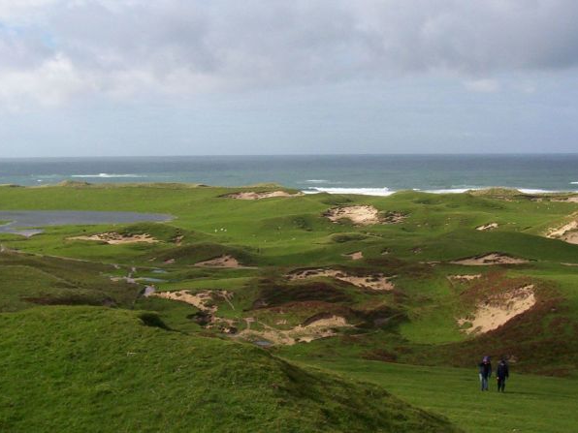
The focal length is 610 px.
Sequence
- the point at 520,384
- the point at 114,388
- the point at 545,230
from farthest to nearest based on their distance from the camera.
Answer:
the point at 545,230, the point at 520,384, the point at 114,388

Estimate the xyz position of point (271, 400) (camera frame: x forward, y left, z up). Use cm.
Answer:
(1682, 49, -509)

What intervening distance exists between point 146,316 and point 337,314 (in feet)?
76.4

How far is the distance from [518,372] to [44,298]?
27174 millimetres

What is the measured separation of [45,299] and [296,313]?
17.5 metres

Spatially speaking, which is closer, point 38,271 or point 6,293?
point 6,293

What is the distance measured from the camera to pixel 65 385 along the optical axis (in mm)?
17934

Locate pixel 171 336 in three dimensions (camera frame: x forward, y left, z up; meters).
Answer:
(20.47, 3.92, -4.01)

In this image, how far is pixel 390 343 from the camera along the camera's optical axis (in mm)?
39976

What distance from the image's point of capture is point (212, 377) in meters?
17.7

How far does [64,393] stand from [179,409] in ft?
11.8

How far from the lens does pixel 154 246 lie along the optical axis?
76498 millimetres

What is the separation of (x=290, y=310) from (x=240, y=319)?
3.82 metres

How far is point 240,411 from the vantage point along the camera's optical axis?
16251mm

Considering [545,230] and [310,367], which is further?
[545,230]

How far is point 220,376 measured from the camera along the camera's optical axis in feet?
58.5

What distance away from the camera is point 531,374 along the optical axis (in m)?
32.0

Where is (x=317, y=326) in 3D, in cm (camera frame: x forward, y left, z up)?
(4304, -204, -784)

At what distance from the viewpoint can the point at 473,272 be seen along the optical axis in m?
53.3

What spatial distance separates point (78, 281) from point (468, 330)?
96.7 ft

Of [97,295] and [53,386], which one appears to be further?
[97,295]

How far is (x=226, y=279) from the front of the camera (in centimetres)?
5438

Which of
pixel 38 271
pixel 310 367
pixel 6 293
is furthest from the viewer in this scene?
pixel 38 271
